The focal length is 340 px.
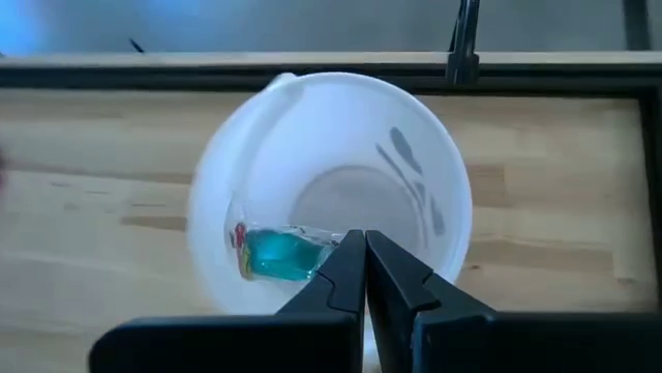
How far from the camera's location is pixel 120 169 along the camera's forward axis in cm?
33.2

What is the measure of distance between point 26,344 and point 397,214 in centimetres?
35.6

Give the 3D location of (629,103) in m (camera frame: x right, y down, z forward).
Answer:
(0.233, -0.067, 0.265)

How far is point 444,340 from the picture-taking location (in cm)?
4.7

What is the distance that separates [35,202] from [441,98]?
1.356 feet

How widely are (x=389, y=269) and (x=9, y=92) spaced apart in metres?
0.511

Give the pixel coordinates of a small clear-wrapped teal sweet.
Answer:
(274, 255)

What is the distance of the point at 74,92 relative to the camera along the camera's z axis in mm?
365

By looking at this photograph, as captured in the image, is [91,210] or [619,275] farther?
[91,210]

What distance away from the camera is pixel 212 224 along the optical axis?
0.663 ft

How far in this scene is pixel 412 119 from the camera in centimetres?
18.9

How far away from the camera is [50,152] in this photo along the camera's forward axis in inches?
13.84

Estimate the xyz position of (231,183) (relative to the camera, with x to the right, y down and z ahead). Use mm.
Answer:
(-69, -2, 217)

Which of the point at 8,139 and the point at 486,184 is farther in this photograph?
the point at 8,139

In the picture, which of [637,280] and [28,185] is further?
[28,185]

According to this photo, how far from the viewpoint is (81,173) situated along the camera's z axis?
0.339 metres

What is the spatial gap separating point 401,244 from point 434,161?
92mm

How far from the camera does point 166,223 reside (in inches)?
12.17
